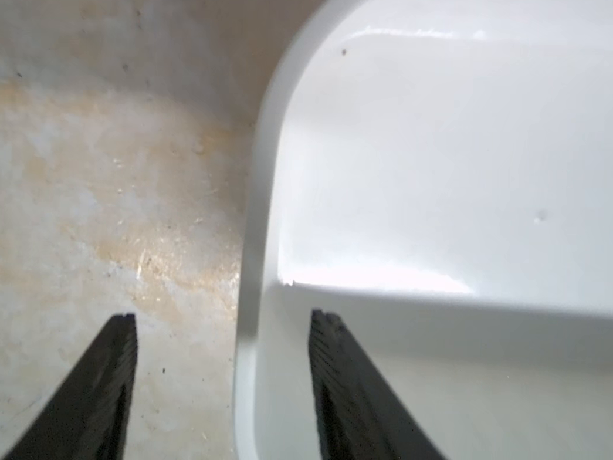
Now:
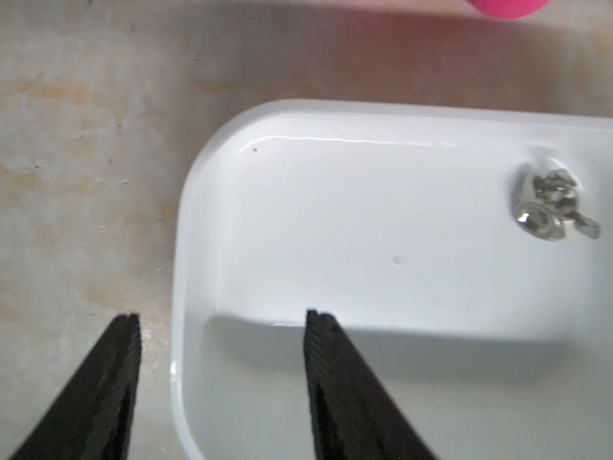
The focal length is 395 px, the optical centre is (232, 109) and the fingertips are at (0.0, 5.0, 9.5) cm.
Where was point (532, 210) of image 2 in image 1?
out of view
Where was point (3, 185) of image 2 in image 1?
out of view
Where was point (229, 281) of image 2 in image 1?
[296, 237]
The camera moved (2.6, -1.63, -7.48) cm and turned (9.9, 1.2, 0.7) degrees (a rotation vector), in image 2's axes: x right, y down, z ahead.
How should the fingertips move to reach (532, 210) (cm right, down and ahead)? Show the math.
Same point in image 1: out of view, so can't triangulate
Estimated depth ≈ 22.5 cm
Right of the camera ≈ 17.2 cm
Down from the camera ≈ 5.4 cm
From the fingertips = (right, down, depth) - fingertips = (17.2, 5.4, 22.5) - (0.0, 5.0, 9.5) = (17.2, 0.4, 13.0) cm
Between the fingers? no
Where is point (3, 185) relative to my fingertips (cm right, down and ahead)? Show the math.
Same point in image 1: out of view, so can't triangulate
Estimated depth ≈ 22.7 cm
Right of the camera ≈ -13.2 cm
Down from the camera ≈ 4.1 cm
From the fingertips = (right, down, depth) - fingertips = (-13.2, 4.1, 22.7) - (0.0, 5.0, 9.5) = (-13.2, -0.9, 13.2) cm
Between the fingers? no
